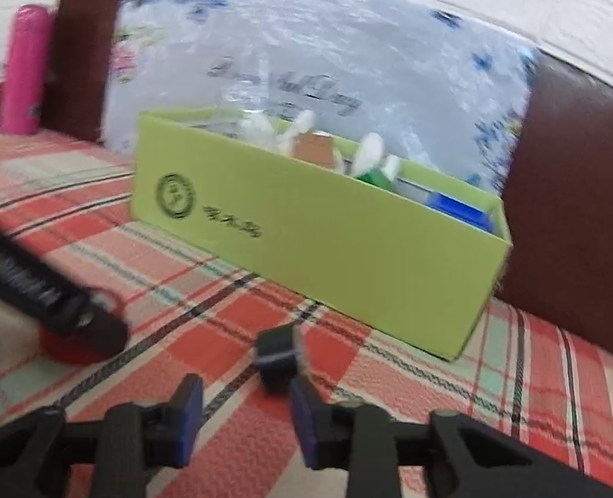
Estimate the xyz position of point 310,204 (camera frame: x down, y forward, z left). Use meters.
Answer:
(-0.028, 0.279, -0.003)

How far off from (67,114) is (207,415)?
55.3cm

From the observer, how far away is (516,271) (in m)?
0.402

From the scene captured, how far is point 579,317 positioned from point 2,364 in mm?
475

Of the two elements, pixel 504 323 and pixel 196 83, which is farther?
pixel 196 83

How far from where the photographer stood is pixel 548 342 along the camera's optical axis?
33.2cm

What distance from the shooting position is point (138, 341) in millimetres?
210

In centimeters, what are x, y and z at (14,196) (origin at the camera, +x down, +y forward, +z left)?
(-5.0, 32.0, 25.0)

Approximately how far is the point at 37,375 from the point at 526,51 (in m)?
0.448

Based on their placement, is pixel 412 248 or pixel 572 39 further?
pixel 572 39

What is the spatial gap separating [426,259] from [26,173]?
1.233 ft

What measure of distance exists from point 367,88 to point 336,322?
24.3 centimetres

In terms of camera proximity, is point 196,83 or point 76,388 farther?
point 196,83

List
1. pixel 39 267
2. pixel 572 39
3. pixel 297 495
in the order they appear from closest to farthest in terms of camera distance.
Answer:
pixel 39 267 < pixel 297 495 < pixel 572 39

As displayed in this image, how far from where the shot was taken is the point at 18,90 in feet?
1.625

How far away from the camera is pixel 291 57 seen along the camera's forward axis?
42.7cm

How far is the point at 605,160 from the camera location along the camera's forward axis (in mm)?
344

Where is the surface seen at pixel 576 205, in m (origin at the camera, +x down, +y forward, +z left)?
(-0.045, 0.365, -0.261)

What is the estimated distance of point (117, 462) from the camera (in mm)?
64

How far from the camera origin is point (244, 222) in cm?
30.2

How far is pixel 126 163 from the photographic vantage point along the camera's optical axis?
469 mm

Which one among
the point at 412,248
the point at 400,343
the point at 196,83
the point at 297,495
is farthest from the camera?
the point at 196,83

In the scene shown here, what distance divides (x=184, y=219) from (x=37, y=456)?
272mm
